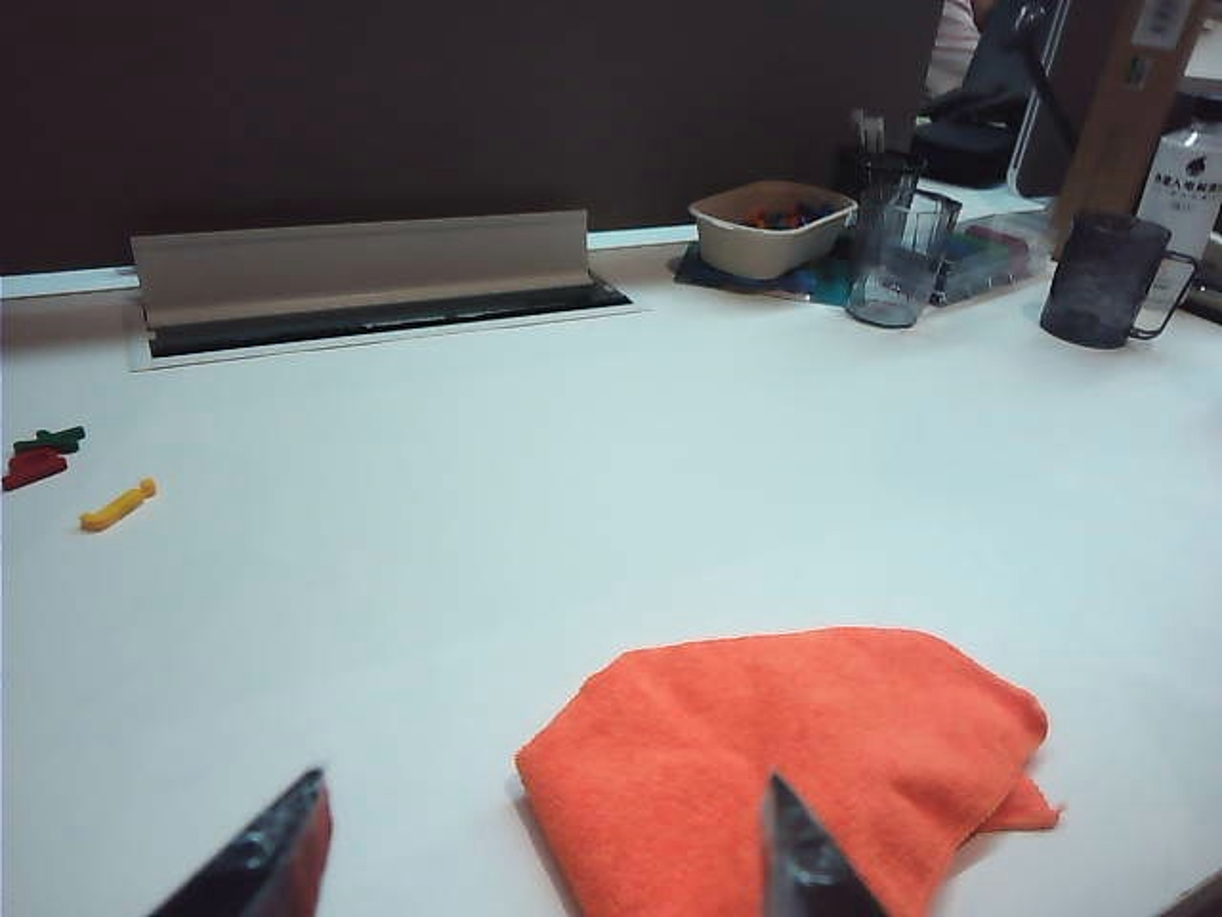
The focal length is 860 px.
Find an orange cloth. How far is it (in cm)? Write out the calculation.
Location: (802, 763)
Edges: (516, 771), (1030, 771)
Size in the image = 1030 - 516 = 514 px
Physical size: about 20.2 cm
Depth = focal length * physical size / size in the image = 860 * 20.2 / 514 = 33.8 cm
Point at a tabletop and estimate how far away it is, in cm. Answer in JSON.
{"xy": [573, 478], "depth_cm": 50.4}
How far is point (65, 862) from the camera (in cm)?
28.3
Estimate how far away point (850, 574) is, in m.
0.447
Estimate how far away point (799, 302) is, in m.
0.776
